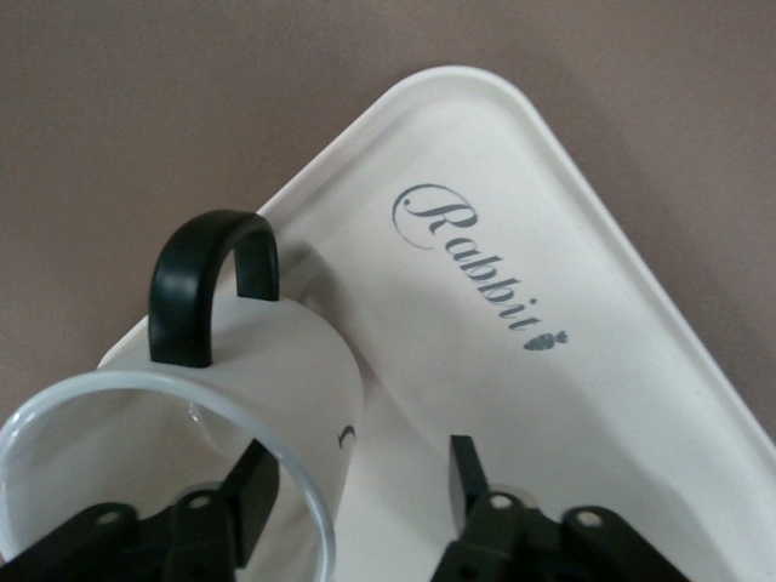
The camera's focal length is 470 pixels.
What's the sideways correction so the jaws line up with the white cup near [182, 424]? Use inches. 3.0 inches to the left.
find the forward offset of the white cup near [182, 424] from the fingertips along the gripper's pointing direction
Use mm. 28 millimeters.
